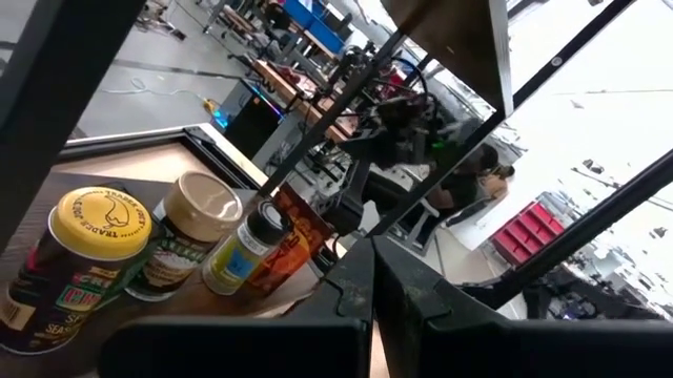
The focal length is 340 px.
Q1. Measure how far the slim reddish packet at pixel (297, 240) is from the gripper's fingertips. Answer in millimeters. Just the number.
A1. 365

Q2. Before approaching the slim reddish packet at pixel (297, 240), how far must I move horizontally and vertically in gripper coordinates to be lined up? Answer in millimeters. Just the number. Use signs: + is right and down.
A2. (-68, 166)

